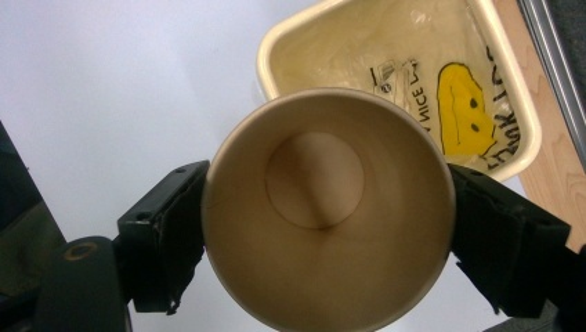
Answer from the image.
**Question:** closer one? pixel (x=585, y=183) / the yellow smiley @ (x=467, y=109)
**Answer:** It's the yellow smiley @ (x=467, y=109).

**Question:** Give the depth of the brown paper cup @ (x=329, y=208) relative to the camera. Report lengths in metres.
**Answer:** Close to 0.16 m.

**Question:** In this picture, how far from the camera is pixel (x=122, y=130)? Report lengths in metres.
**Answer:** I'd estimate 0.32 m.

